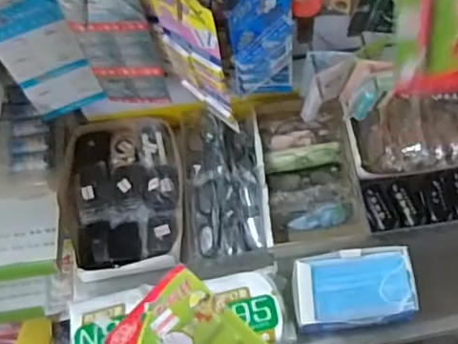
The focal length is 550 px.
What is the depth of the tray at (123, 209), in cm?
97.7
